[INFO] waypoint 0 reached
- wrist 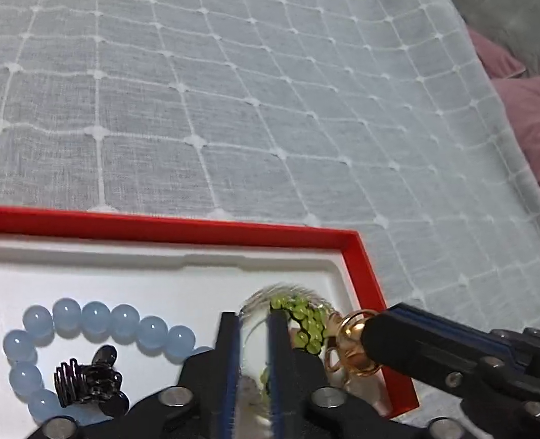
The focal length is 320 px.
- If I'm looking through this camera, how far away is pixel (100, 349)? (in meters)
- 0.112 m.
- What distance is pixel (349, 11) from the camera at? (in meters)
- 0.591 m.
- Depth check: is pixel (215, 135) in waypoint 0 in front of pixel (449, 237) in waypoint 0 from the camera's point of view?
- Yes.
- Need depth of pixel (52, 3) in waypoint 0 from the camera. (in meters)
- 0.315 m.
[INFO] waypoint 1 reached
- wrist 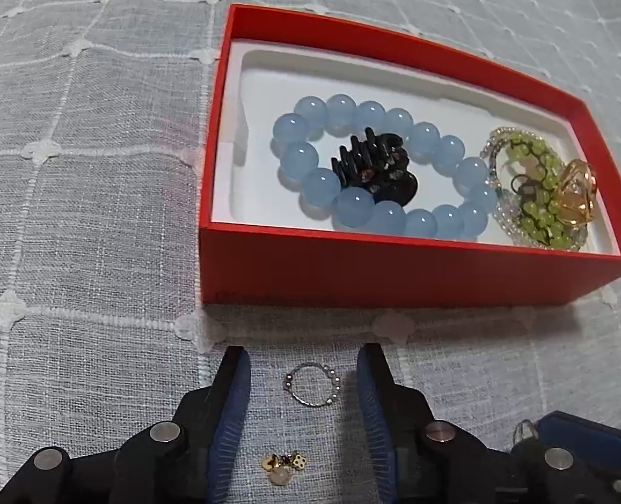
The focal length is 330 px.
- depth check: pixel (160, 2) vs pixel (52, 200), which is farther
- Pixel (160, 2).
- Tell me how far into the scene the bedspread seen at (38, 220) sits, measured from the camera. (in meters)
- 0.125 m.
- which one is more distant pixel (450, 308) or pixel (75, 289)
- Pixel (450, 308).
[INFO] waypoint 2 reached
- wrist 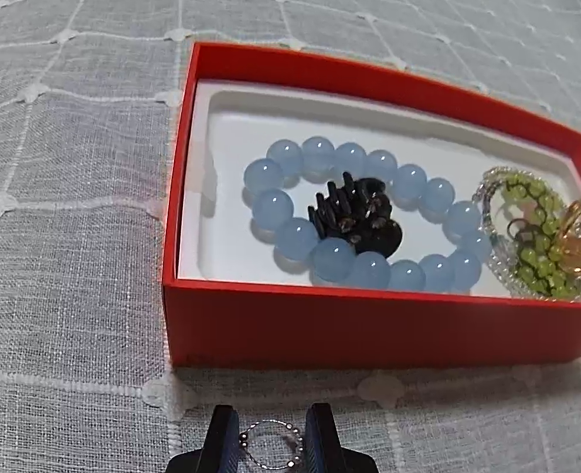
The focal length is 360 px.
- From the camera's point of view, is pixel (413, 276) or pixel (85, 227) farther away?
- Pixel (85, 227).
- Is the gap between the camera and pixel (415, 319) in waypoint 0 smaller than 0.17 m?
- Yes.
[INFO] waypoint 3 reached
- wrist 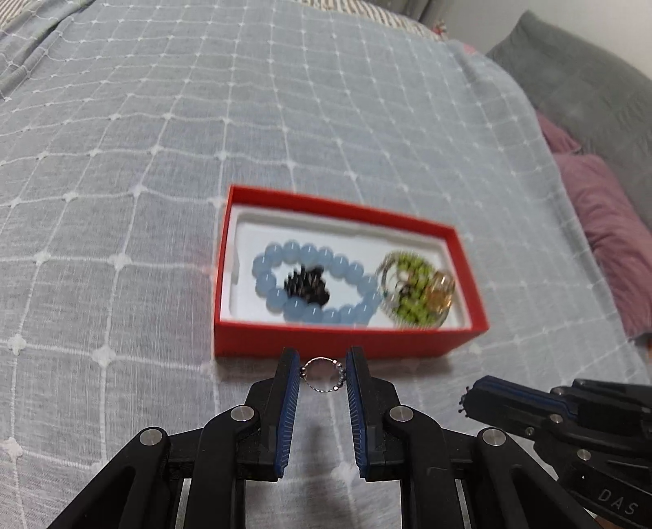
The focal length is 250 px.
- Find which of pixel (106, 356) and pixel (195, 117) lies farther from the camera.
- Pixel (195, 117).
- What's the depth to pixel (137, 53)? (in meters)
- 0.379 m.
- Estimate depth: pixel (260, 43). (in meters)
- 0.479 m.
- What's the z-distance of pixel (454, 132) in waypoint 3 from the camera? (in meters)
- 0.553 m.
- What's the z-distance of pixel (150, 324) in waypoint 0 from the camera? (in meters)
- 0.129 m.
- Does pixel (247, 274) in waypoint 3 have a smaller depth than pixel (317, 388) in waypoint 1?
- No.
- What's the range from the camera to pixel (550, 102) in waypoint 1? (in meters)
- 0.162 m.
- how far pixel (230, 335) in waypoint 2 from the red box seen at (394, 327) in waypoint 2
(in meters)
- 0.043 m.
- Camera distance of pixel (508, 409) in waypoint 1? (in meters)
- 0.141 m.
